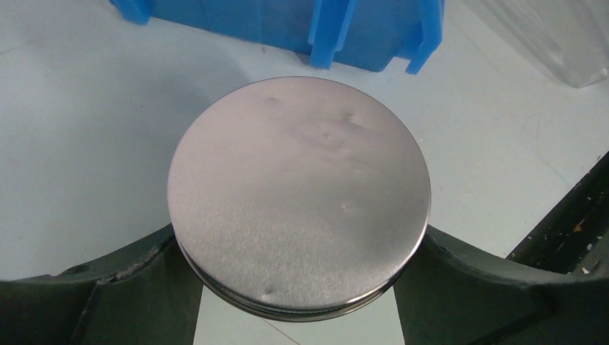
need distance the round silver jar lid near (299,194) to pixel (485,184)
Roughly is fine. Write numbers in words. Eighteen centimetres.
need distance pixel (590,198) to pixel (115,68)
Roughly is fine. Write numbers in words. Thirty-six centimetres.
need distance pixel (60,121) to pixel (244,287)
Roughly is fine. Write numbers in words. Nineteen centimetres.
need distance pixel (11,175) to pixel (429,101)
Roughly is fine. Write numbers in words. Twenty-eight centimetres.
